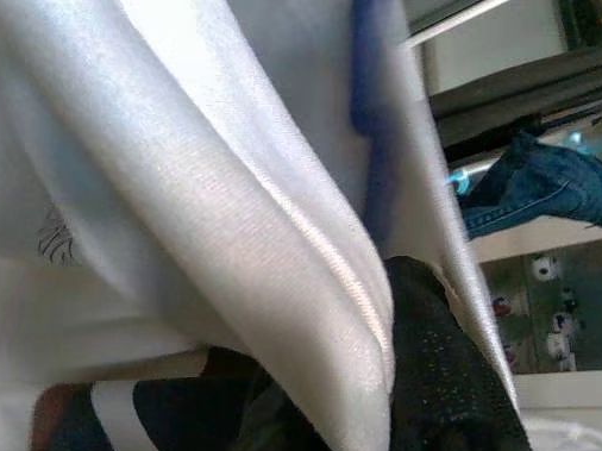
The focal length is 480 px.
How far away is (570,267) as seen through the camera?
951 millimetres

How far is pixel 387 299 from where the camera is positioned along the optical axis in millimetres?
66

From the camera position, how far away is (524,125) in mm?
605

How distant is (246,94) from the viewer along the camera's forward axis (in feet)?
0.241

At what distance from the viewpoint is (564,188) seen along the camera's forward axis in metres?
0.574

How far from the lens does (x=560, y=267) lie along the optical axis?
0.964 meters

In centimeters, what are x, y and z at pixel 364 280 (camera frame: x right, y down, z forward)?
(0.9, 0.7, 6.3)

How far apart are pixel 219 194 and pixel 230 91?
0.021 m

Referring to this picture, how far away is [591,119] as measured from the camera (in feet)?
1.908

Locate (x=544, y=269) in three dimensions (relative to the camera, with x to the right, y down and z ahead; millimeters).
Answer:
(520, 94, 981)

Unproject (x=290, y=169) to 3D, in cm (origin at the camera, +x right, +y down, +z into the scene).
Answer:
(-0.1, -0.8, 6.7)

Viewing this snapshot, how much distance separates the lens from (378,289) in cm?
6.5

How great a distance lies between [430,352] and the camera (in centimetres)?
5.8
